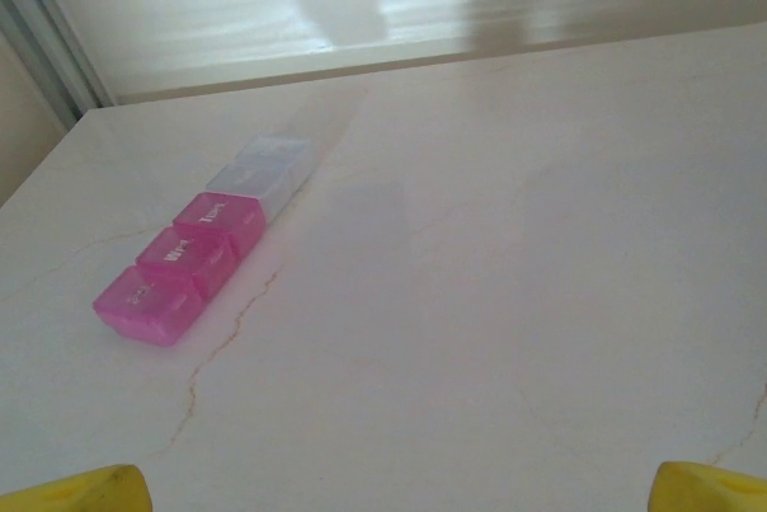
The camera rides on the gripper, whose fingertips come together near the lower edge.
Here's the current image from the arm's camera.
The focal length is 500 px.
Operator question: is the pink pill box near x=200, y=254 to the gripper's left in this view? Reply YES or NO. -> YES.
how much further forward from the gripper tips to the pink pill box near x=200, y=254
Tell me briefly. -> It's 15.6 cm.
